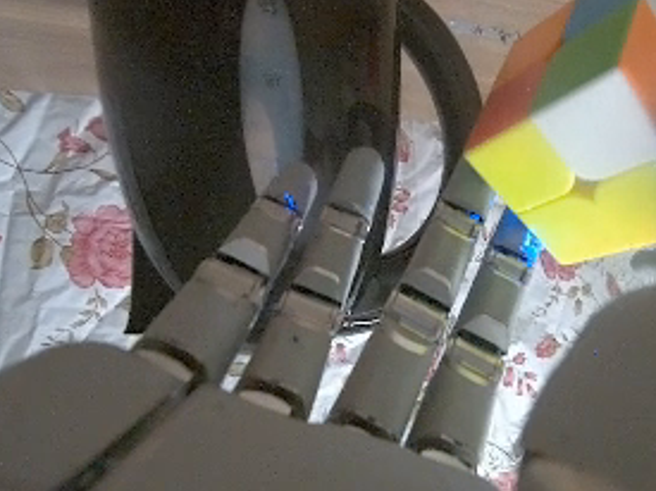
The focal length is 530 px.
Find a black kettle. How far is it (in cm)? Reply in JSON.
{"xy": [258, 15], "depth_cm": 21.7}
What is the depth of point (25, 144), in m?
0.510
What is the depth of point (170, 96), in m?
0.226
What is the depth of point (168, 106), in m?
0.228
